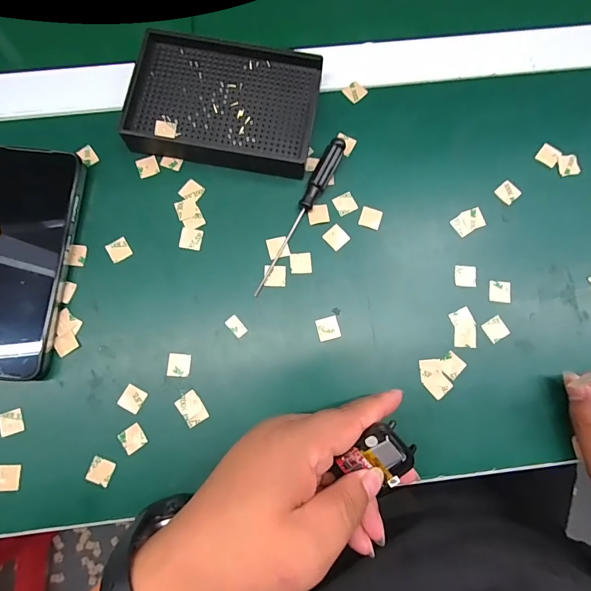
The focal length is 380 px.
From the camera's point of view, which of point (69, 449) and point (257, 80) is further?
point (257, 80)

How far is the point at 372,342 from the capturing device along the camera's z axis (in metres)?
0.271

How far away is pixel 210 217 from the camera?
11.24 inches

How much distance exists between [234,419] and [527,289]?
0.231 m

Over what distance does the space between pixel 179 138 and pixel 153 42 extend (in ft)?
0.271

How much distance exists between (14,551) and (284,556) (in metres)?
0.871

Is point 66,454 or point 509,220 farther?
point 509,220

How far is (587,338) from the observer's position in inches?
10.70

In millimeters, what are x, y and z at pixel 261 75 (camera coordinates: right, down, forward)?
(-26, -169, 292)

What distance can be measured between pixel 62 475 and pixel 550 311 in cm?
35.7

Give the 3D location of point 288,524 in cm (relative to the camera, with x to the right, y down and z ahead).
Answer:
(-0.3, 10.6, 17.5)

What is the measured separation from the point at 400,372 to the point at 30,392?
25.5cm

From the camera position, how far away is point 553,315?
0.905 ft

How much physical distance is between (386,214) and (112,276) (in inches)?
8.20

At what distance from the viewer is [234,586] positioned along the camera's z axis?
0.169m

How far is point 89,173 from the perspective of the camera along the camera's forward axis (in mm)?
292

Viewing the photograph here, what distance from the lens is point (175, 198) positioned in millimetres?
287

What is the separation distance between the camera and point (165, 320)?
272 millimetres

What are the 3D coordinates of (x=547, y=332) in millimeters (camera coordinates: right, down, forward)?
(181, 26, 273)

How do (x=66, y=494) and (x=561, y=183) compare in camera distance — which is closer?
(x=66, y=494)

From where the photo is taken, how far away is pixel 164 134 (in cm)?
27.9
